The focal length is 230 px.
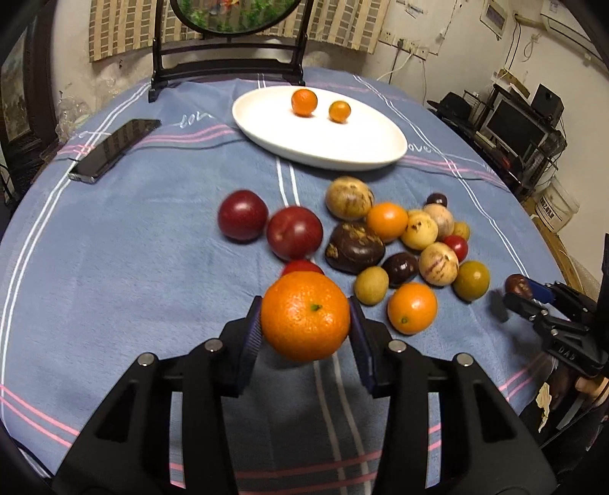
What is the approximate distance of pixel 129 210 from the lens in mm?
178

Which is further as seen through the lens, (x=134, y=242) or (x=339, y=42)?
(x=339, y=42)

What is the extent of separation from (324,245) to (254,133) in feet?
0.47

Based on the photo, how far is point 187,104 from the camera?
32.5cm

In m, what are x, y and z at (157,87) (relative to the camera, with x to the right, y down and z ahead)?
(-0.325, -0.341, 0.358)

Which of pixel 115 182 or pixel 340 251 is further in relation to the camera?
pixel 115 182

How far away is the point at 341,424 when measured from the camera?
10.6cm

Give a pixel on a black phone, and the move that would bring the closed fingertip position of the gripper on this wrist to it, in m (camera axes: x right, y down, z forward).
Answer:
(113, 150), offset (-0.257, -0.158, 0.088)

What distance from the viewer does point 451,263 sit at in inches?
6.79

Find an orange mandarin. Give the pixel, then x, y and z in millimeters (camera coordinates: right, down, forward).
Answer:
(305, 316), at (0, 31, 93)

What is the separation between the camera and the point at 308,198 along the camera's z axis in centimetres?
22.7

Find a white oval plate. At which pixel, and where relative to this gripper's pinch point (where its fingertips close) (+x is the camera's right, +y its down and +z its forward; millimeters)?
[362, 152], offset (80, -158, 171)

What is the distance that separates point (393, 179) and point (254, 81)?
0.43 m

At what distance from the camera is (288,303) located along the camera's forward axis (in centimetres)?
9.6

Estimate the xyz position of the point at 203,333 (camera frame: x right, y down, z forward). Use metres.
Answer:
(-0.065, 0.059, 0.131)

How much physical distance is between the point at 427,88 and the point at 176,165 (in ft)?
5.02

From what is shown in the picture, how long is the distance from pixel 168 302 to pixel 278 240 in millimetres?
90

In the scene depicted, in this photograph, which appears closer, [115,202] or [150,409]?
[150,409]

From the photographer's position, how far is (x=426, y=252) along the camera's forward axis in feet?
0.60

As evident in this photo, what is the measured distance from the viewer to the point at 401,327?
14.3cm
